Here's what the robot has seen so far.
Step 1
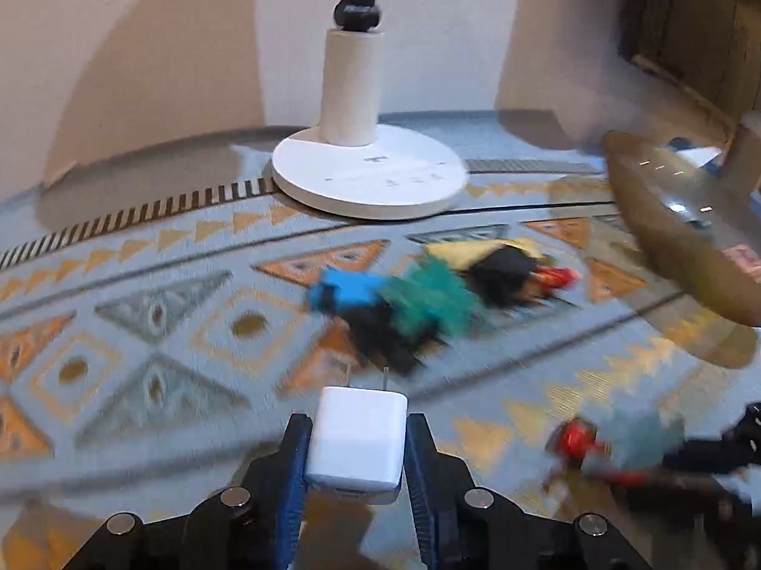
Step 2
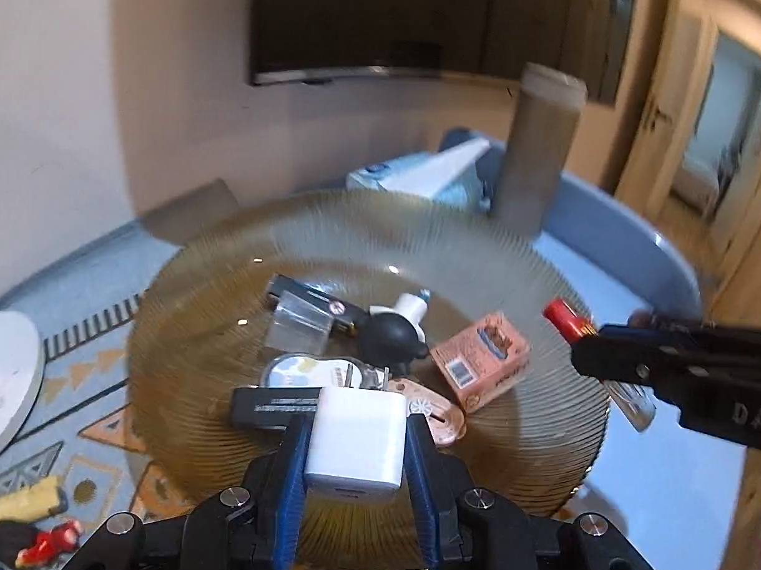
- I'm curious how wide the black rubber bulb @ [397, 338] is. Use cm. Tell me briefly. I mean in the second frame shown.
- 4.8 cm
